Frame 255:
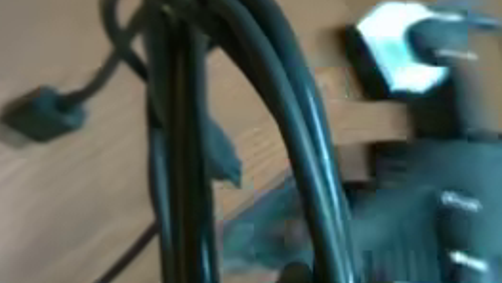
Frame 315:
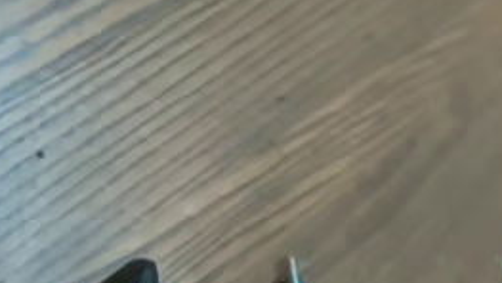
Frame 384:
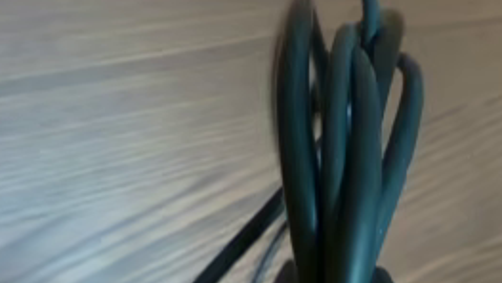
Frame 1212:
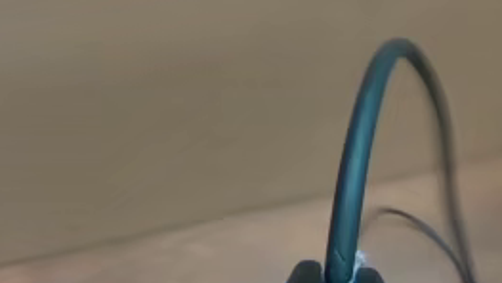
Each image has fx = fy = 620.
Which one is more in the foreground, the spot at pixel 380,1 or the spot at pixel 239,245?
The spot at pixel 380,1.
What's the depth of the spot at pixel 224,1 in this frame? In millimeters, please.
Approximately 531 mm.
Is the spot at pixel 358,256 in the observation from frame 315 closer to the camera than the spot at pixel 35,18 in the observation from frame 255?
Yes.
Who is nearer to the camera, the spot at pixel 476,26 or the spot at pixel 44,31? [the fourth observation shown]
The spot at pixel 44,31.
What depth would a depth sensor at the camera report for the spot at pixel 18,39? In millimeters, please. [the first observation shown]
Approximately 507 mm.
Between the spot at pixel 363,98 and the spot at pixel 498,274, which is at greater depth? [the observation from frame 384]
The spot at pixel 498,274.
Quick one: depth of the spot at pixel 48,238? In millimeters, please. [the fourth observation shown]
Approximately 713 mm.
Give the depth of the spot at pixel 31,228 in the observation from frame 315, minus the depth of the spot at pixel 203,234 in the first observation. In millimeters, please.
191 mm.
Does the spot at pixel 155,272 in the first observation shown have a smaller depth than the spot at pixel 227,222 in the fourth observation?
Yes.
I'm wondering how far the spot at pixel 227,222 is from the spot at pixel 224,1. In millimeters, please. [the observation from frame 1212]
Approximately 313 mm.
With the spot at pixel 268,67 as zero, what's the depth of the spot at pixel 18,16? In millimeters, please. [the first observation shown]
Approximately 428 mm.
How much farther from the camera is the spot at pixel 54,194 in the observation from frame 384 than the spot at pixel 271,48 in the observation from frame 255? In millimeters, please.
318 mm.
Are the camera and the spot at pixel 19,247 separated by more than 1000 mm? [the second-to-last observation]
No.
